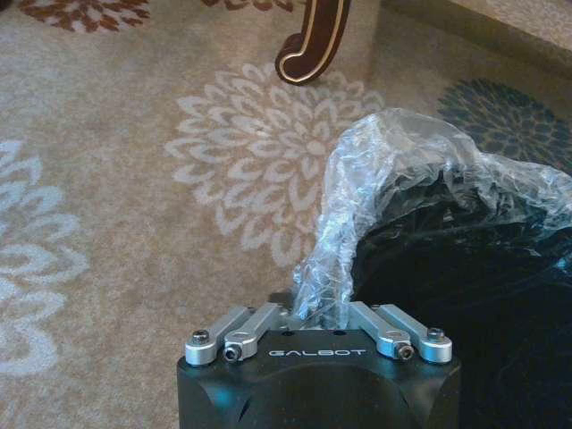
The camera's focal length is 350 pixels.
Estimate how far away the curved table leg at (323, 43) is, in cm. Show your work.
Physical span ≈ 6.5 cm
Opposite edges: (301, 32), (336, 50)
Apparent span = √((336 − 301)² + (50 − 32)²) = 39 px
Depth = focal length × physical span / apparent span = 350 × 6.5 / 39 = 58.3 cm
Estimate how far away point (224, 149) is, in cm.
53.0
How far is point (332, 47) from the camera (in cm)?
58.6
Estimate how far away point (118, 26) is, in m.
0.617
